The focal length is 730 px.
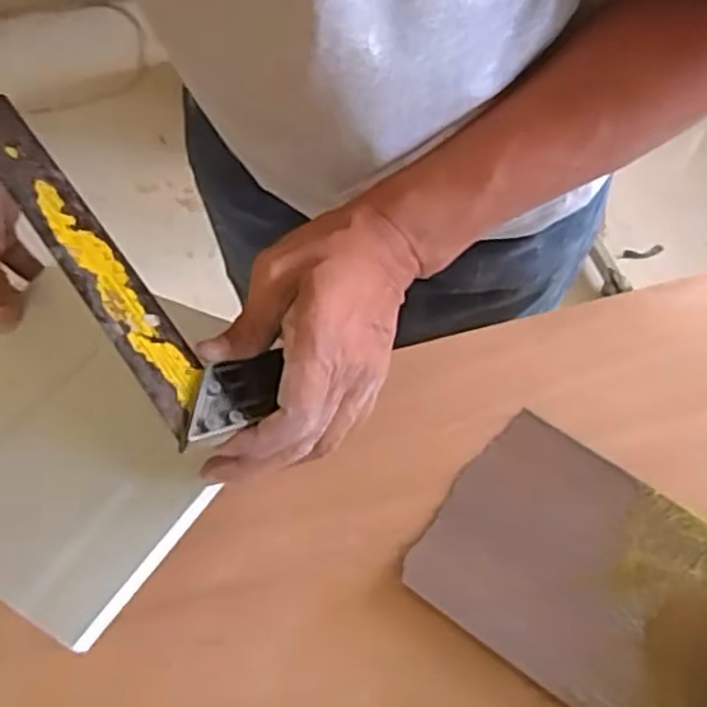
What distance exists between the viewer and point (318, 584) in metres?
0.428

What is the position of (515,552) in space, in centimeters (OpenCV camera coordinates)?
(10.1, 12.3, 43.3)

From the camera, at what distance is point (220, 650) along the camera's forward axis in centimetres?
41.2

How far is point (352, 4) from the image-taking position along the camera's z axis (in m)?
0.293

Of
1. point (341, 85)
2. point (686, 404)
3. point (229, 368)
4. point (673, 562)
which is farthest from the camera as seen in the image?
point (686, 404)

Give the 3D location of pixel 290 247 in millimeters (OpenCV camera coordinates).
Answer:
(-30, -53, 381)

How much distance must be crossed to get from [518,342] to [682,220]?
1.457m

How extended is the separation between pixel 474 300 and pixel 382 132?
0.244 metres

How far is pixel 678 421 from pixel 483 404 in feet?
0.448

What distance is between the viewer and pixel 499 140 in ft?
1.213

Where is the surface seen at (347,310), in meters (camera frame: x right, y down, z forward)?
(-0.001, -0.020, 0.366)

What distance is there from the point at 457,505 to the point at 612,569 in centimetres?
10.2

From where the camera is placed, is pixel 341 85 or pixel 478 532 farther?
pixel 478 532

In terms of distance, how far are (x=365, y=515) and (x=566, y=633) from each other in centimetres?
13.7

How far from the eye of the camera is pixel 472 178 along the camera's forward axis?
37.4 centimetres

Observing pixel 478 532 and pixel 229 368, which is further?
pixel 478 532

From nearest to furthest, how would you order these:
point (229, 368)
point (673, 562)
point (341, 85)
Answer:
1. point (341, 85)
2. point (229, 368)
3. point (673, 562)

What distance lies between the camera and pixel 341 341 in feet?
1.194

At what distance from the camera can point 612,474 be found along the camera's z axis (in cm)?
45.9

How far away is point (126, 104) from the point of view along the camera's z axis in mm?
1861

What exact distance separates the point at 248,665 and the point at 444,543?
0.134 metres

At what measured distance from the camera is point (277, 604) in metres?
0.423

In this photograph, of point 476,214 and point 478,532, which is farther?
point 478,532
